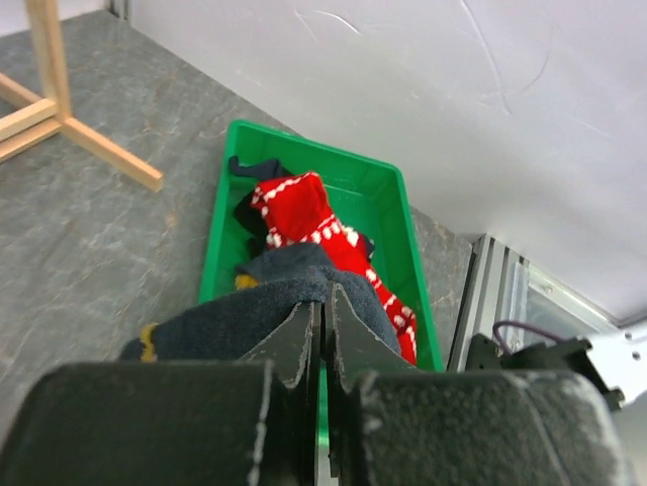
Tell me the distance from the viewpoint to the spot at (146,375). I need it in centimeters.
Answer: 3.4 cm.
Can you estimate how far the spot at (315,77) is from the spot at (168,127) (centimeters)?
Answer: 23.3 cm.
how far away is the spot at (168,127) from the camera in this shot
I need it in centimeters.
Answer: 52.8 cm.
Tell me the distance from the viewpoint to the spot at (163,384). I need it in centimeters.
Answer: 3.3 cm.
